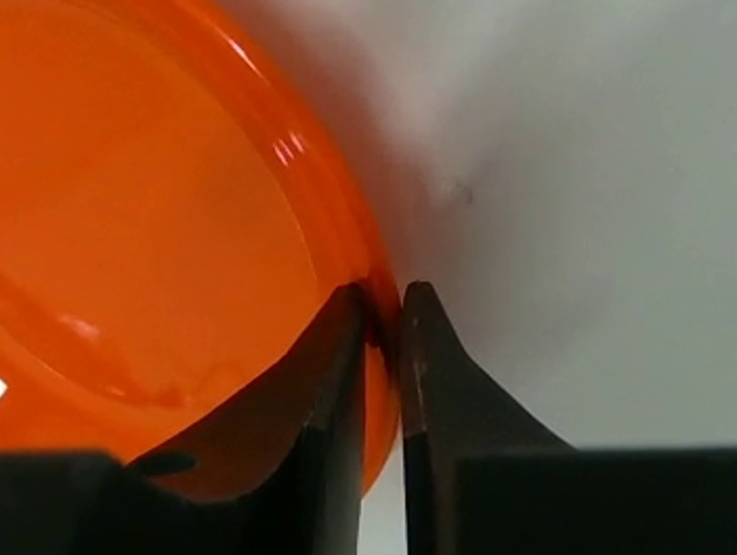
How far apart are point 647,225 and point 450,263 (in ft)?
0.124

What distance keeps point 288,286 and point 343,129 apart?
0.035 meters

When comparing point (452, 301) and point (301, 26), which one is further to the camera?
point (452, 301)

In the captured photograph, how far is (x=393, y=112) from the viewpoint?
0.473ft

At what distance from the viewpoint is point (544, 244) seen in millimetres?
149

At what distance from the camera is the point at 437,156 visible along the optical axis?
0.146 m

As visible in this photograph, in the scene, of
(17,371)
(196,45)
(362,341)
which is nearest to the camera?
(362,341)

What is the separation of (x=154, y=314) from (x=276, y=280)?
3.4 centimetres

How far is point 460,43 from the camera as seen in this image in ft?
0.435

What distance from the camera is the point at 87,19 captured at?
5.82 inches

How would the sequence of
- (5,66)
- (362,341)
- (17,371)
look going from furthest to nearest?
(17,371) > (5,66) > (362,341)

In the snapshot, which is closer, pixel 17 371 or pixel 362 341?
pixel 362 341

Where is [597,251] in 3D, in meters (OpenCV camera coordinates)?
(0.041, -0.005, 0.146)

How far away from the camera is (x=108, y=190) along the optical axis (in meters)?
0.168

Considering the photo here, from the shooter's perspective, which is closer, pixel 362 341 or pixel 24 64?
pixel 362 341

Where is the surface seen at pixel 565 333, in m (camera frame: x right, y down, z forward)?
(0.038, 0.010, 0.158)

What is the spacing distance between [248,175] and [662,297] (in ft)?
0.256

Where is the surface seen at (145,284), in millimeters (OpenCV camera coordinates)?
(-47, 1, 180)

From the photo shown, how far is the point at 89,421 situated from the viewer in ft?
0.684

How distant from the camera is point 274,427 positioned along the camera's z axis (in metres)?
0.085

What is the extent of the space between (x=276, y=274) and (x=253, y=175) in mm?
22

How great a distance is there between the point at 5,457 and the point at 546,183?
11.8cm

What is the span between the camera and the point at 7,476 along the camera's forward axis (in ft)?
0.115
